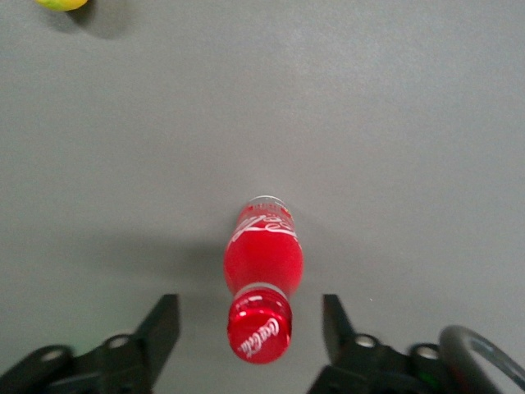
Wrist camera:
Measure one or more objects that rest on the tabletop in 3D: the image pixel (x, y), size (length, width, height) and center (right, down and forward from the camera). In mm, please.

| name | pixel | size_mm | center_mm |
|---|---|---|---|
| red Coca-Cola bottle | [263, 257] | [45, 38, 187] | [1, 31, 215] |

